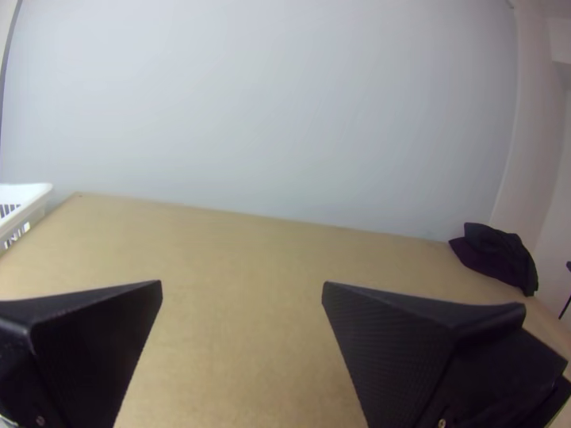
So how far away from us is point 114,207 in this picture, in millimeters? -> Roughly 433 millimeters.
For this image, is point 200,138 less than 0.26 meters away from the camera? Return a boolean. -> false
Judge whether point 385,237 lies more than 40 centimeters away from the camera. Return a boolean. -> true
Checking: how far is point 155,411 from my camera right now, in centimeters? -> I'd estimate 14 centimeters.
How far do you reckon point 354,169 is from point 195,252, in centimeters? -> Close to 49 centimeters.
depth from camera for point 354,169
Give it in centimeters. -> Maybe 71 centimeters.
